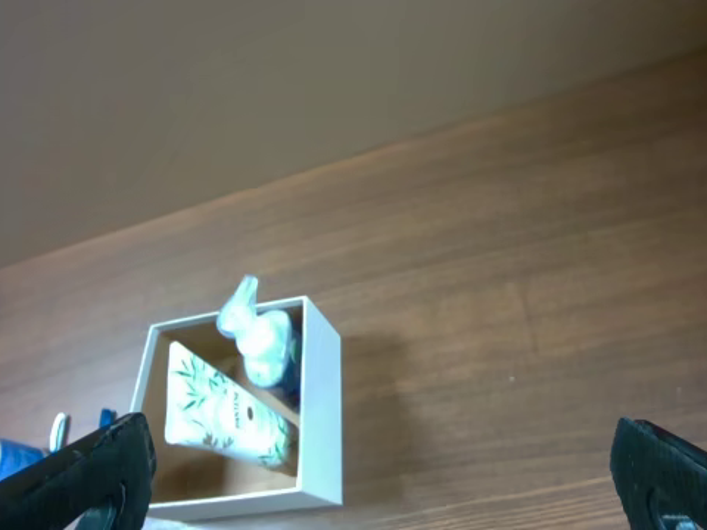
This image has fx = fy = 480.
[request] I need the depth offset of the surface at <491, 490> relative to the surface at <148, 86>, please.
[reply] -18.5 centimetres
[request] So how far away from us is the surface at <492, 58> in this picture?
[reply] 62.3 centimetres
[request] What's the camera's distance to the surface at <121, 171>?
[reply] 72.4 centimetres
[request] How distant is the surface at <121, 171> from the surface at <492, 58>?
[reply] 55.0 centimetres
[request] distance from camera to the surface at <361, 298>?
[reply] 59.5 centimetres
